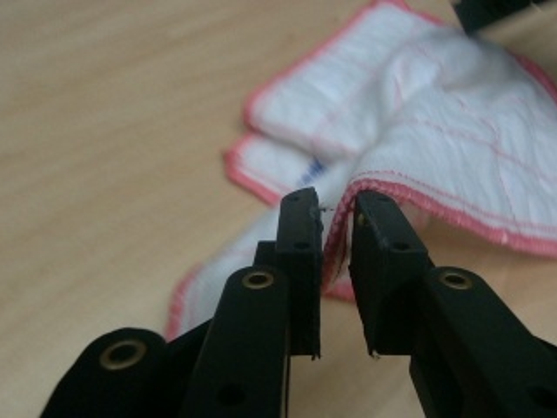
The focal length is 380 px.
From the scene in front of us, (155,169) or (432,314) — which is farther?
(155,169)

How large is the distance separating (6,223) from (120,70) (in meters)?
0.13

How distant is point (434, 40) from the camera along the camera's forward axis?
227 millimetres

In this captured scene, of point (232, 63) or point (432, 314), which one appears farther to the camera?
point (232, 63)

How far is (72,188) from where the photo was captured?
0.21m

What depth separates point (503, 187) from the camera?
17.7 cm

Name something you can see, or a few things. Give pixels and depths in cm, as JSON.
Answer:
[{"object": "cloth", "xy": [469, 131], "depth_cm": 18.9}]

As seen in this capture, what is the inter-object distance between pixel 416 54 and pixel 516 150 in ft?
0.25

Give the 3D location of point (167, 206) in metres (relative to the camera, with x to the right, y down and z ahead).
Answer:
(-0.056, -0.001, 0.197)

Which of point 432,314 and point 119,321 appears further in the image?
point 119,321

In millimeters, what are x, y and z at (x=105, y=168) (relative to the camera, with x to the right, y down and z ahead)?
(-95, -23, 214)

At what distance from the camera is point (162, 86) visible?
25.4 cm

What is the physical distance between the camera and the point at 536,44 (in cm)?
26.7

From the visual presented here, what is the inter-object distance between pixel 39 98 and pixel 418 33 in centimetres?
26.4

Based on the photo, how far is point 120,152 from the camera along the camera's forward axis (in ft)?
0.72

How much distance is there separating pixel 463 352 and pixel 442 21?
30.4 centimetres

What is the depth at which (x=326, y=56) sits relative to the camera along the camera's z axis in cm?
25.3

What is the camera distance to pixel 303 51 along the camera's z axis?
27.0cm
